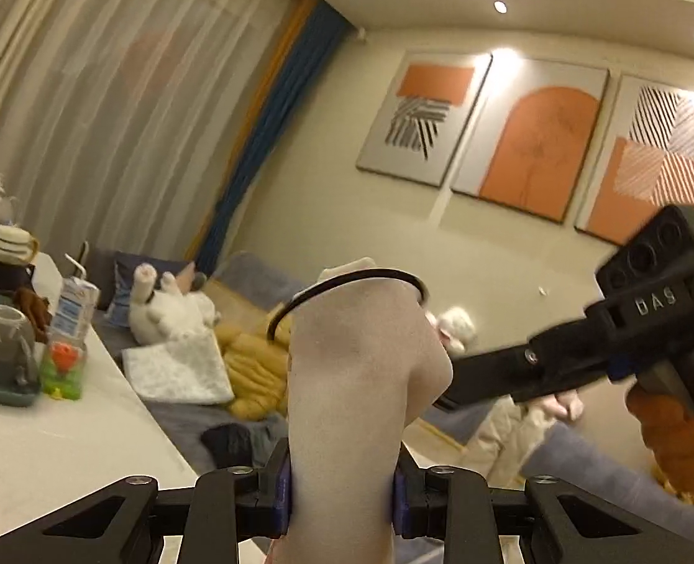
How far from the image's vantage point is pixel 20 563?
0.050 metres

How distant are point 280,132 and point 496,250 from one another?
145.8 cm

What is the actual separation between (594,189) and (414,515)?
1.726 meters

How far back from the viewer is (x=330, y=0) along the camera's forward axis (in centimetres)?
237.9

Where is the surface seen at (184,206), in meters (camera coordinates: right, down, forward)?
(-0.855, -0.416, 2.344)

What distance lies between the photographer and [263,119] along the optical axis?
8.113 ft

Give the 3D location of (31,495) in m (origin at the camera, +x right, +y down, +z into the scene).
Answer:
(-0.287, 0.183, 0.316)

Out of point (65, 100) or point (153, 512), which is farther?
point (65, 100)

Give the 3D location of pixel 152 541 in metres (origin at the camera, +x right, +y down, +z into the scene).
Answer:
(-0.040, 0.051, 0.077)

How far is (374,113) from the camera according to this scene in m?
2.277

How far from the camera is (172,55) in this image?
2051mm

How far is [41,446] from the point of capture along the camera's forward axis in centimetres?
39.1

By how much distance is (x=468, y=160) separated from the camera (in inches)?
74.03

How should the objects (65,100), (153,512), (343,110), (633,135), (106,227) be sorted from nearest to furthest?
(153,512) → (633,135) → (65,100) → (106,227) → (343,110)

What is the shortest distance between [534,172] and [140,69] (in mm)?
1860

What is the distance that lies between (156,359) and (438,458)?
0.972 m

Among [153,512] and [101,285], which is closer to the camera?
[153,512]

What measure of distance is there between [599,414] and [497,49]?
5.417ft

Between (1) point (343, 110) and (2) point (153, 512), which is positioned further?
(1) point (343, 110)

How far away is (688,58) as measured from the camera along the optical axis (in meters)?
1.338

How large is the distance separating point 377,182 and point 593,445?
4.831ft

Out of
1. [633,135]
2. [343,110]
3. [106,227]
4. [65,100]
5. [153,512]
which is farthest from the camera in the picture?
[343,110]

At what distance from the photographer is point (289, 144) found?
258.9cm
